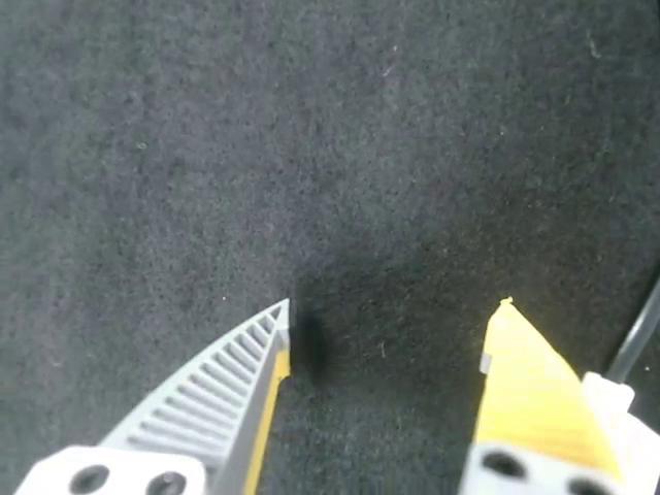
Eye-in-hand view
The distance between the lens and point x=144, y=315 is 13.1cm.
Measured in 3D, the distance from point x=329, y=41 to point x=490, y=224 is 6.7cm.
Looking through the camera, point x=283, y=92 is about 12.7cm away.
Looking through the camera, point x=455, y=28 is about 12.7cm away.
